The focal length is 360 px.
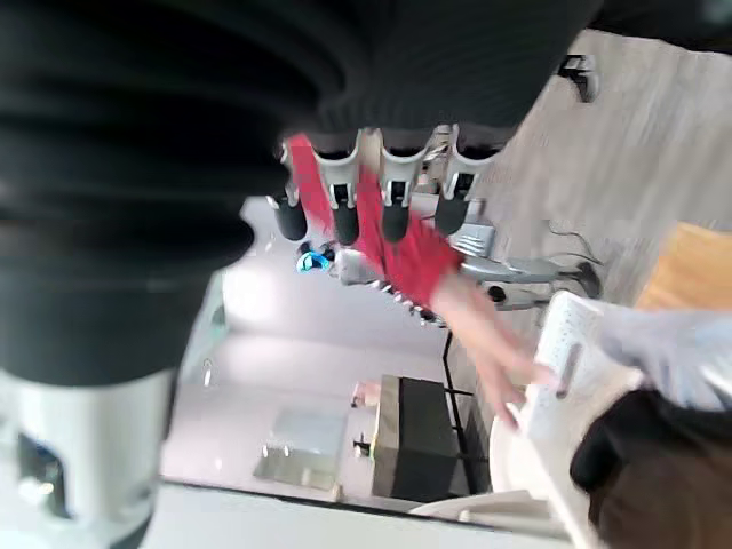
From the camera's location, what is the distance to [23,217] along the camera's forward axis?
0.054m

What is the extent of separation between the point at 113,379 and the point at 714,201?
1202mm

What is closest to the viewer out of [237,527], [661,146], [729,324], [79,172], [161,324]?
[79,172]

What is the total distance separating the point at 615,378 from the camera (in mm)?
500

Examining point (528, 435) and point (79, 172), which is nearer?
point (79, 172)

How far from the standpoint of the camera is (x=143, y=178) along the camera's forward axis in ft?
0.174

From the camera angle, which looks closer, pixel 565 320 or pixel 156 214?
pixel 156 214

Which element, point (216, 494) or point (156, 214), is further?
point (216, 494)

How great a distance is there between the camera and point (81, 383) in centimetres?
6.6

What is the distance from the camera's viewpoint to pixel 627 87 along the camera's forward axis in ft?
3.837

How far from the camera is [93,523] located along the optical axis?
0.102 metres

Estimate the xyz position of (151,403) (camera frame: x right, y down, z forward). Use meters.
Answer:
(-0.047, 0.026, 0.087)

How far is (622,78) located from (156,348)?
1.646m

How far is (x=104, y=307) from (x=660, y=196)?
52.78 inches

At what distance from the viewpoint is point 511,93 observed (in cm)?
7.3

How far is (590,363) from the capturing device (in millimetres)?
507

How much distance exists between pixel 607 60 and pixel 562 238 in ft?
2.144

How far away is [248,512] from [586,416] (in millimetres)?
490

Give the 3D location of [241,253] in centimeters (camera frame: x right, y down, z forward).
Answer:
(-2.4, -0.9, 8.3)

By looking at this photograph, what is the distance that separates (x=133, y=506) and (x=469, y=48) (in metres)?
0.143

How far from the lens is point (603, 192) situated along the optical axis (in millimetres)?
1273

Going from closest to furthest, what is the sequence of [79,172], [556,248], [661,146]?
[79,172] → [661,146] → [556,248]

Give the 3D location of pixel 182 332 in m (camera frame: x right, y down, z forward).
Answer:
(-0.041, 0.010, 0.089)
